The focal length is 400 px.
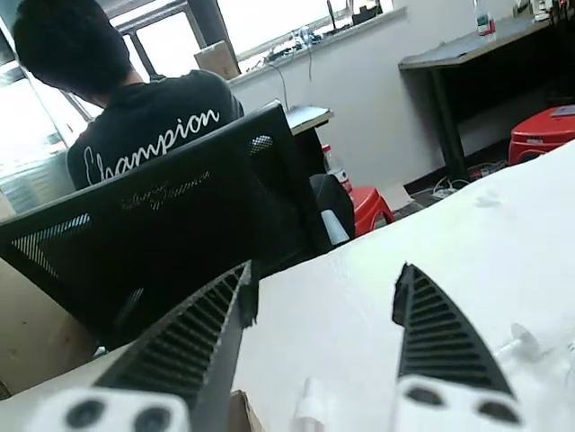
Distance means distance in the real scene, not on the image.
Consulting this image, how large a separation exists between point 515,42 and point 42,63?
2161mm

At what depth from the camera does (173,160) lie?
49.7 centimetres

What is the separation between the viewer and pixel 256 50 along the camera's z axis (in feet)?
7.296

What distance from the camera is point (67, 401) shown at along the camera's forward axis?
7.3cm

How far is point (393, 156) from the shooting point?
7.585 ft

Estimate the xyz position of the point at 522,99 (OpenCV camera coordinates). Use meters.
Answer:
(1.230, -0.636, 2.215)

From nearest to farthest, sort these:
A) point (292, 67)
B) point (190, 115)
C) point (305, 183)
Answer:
point (305, 183), point (190, 115), point (292, 67)

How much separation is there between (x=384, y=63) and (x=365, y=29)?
201mm

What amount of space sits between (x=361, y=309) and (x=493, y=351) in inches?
4.85

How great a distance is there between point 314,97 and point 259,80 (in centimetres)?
29.8

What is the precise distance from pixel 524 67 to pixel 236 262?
7.031 feet

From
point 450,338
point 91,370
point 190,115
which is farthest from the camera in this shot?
point 190,115

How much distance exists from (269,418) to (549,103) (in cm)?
245.9

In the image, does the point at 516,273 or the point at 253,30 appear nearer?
the point at 516,273

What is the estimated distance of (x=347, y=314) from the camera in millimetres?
375

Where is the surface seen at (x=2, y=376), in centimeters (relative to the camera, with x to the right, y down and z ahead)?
(-71.5, 38.9, 97.8)

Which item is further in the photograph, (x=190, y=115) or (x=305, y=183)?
(x=190, y=115)

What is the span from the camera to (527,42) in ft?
6.859

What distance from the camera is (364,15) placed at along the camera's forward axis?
2128mm

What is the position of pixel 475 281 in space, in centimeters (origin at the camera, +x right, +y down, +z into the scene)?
(15.4, 5.6, 35.0)

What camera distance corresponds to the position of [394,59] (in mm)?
2161

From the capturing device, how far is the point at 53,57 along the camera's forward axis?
2.427ft
